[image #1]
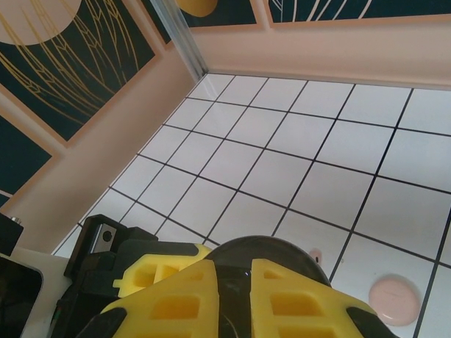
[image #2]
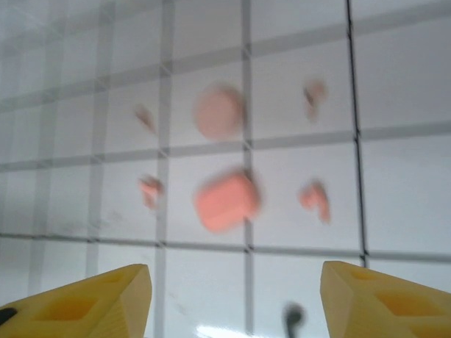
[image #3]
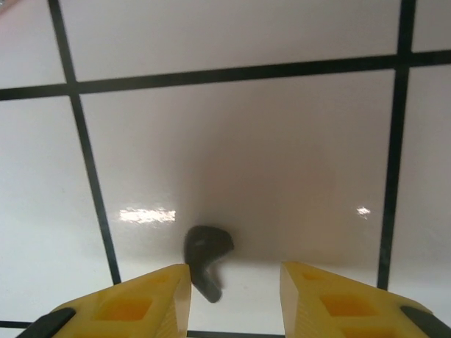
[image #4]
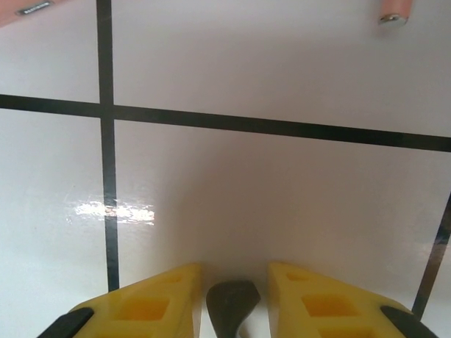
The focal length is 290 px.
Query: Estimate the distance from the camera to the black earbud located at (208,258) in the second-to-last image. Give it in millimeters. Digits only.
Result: 100
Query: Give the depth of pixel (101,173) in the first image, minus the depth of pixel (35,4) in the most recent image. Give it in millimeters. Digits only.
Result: 639
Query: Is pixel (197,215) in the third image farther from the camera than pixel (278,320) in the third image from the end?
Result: no
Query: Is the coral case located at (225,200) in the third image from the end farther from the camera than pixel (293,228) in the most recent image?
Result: yes
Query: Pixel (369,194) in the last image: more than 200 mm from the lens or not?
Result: no
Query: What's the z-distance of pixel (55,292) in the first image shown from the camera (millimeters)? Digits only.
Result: 133
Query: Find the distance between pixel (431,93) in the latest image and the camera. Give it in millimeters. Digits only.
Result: 73
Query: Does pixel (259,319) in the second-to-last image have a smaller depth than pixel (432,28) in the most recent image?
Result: no
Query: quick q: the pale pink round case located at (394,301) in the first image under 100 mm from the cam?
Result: no
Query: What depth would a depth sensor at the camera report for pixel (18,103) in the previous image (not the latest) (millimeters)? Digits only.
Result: 99
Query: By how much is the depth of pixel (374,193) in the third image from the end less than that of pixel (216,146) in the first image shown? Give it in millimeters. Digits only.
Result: 370
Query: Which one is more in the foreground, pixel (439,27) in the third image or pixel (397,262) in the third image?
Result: pixel (439,27) in the third image
